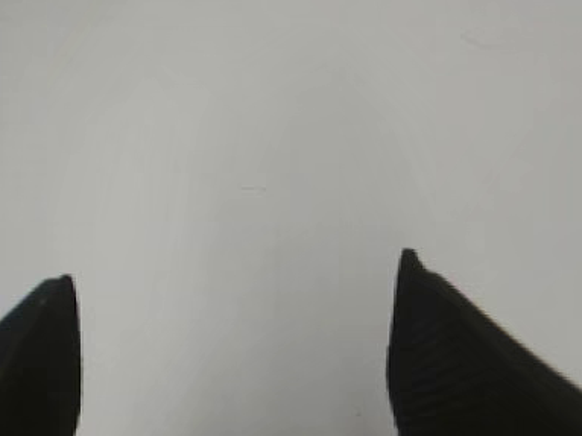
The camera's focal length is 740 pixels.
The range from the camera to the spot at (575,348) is 14 in.
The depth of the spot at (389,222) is 15 in.
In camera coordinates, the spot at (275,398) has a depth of 13 in.
